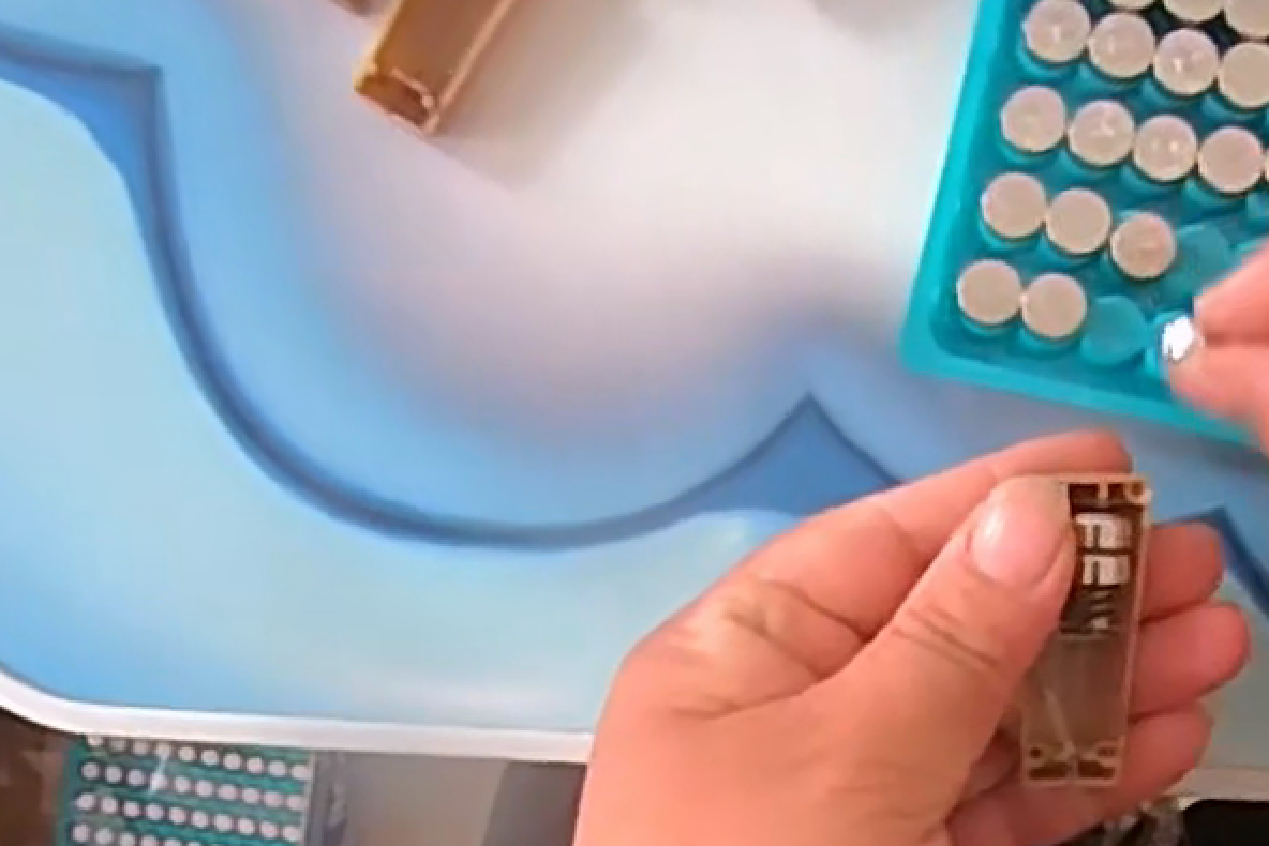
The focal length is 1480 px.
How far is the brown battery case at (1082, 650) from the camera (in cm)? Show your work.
Edges: (1098, 475), (1069, 786)
Actual size ≈ 5.0 cm
Apparent size = sqrt((1098 - 1069)^2 + (786 - 475)^2) = 312 px
Depth = focal length * actual size / apparent size = 1480 * 5.0 / 312 = 23.7 cm
